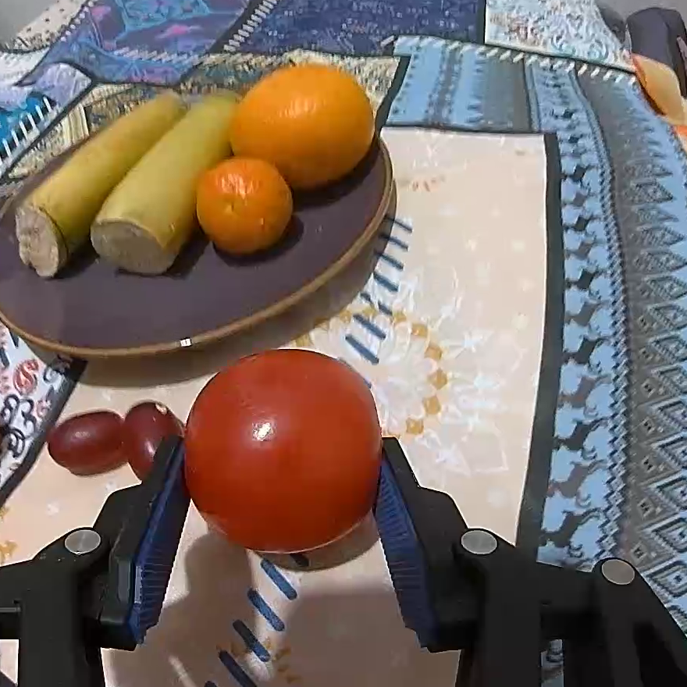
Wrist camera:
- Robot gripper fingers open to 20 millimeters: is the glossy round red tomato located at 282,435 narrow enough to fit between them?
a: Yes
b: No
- b
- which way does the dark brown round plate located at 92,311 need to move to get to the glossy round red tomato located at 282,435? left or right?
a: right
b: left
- a
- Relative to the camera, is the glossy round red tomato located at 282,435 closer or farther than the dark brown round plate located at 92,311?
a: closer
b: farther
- a
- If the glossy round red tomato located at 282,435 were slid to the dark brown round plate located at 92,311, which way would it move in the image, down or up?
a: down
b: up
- b
